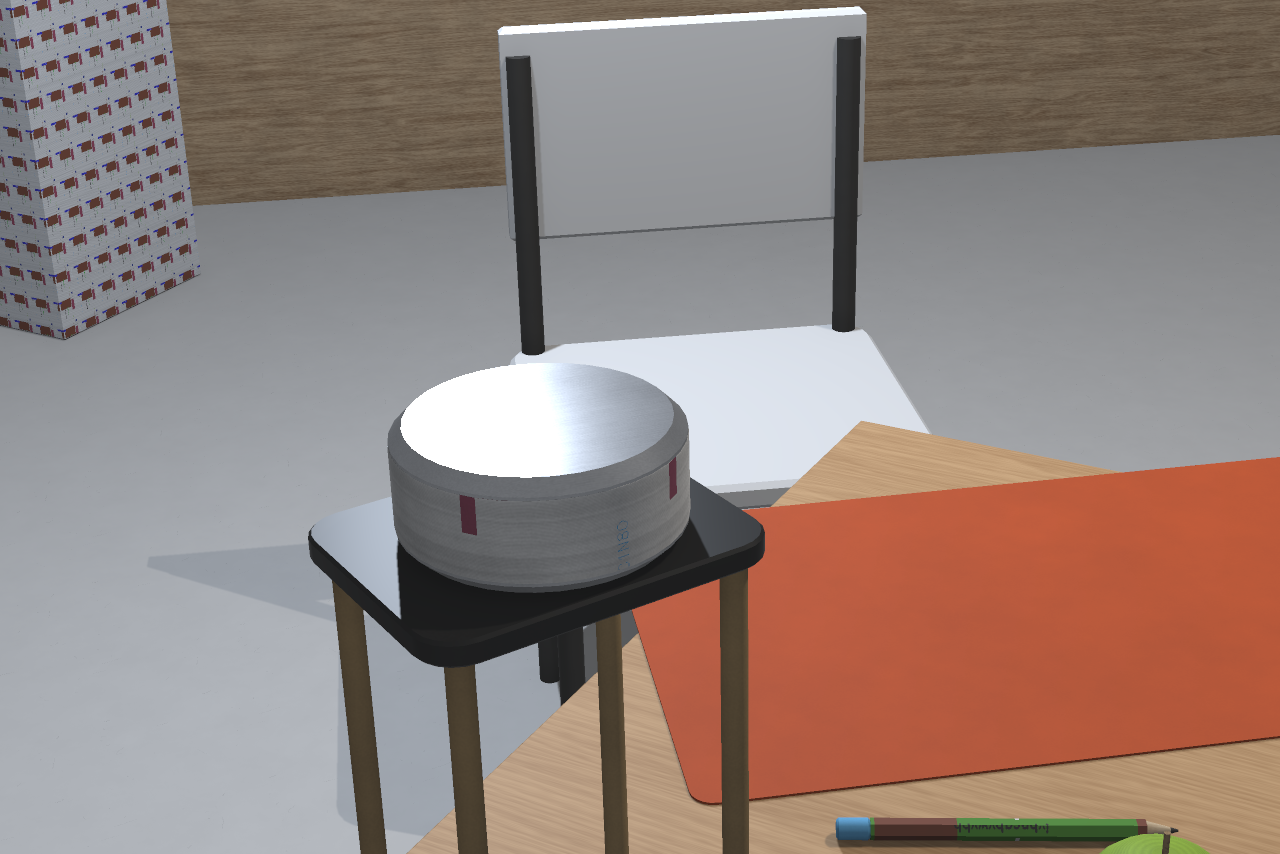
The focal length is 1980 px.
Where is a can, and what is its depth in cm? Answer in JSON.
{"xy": [540, 476], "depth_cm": 52.4}
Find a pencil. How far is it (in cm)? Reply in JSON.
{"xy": [994, 829], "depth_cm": 85.3}
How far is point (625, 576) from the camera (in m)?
0.545
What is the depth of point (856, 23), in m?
2.264
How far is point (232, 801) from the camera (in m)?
2.346
